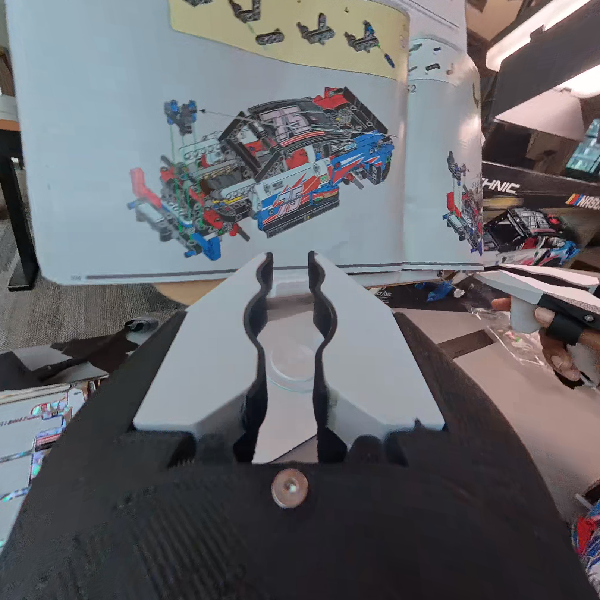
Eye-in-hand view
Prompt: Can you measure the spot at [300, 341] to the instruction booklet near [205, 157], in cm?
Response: 27.7 cm

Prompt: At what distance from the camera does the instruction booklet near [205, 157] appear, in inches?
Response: 7.1 in.

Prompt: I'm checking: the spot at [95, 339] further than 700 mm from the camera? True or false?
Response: False.

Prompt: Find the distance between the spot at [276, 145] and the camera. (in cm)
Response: That's 20.0 cm.

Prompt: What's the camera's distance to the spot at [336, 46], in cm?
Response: Maybe 19.9 cm.

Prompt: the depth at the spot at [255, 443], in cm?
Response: About 28.0 cm.

